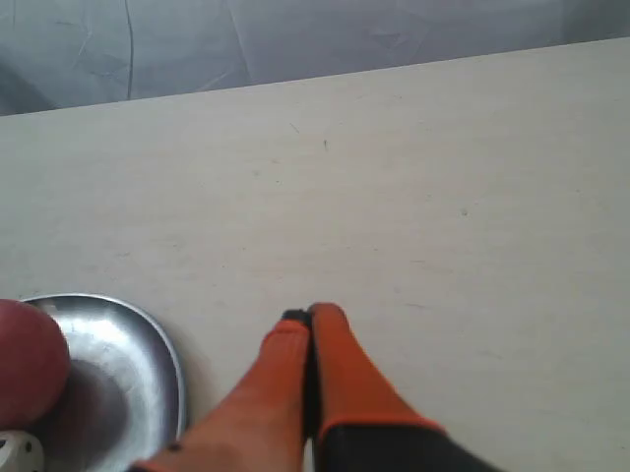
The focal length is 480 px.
The move that takes the tool tip to the red ball, in its own frame, is 16.8 cm to the left, 10.7 cm down and 14.1 cm forward.
